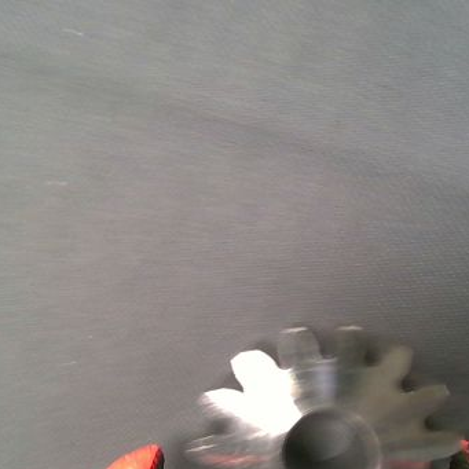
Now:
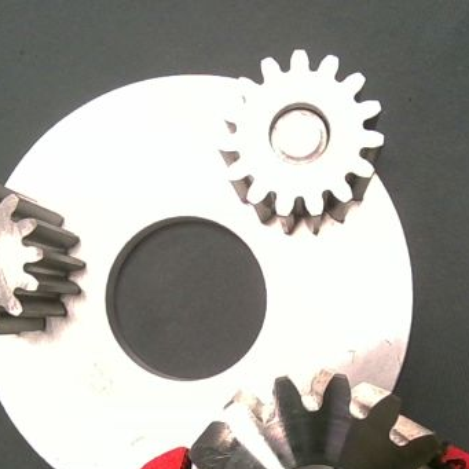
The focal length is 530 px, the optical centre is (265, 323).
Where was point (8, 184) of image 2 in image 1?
out of view
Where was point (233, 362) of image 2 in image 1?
out of view
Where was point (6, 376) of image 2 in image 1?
out of view
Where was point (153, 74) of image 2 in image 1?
out of view
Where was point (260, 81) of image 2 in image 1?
out of view
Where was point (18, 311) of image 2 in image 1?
out of view
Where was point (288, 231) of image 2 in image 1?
out of view
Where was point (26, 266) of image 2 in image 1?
out of view
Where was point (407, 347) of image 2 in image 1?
out of view
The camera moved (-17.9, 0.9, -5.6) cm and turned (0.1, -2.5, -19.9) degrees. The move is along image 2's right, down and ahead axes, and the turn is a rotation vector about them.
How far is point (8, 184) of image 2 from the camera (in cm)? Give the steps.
Match in image 1: out of view, so can't triangulate
Depth ≈ 17.1 cm
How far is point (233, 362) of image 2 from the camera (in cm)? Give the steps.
Match in image 1: out of view, so can't triangulate
Depth ≈ 17.2 cm
